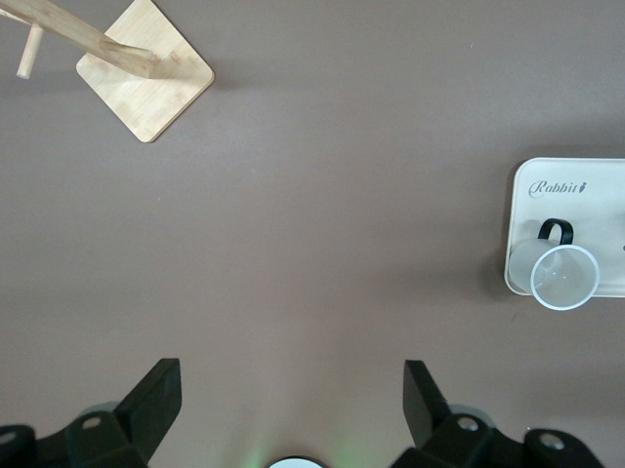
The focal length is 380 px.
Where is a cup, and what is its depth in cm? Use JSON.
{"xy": [559, 273], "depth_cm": 59.1}
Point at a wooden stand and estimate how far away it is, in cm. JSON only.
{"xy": [142, 67], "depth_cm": 55.5}
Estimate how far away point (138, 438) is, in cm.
11.7
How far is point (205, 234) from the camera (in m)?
0.633
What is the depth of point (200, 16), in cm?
57.6
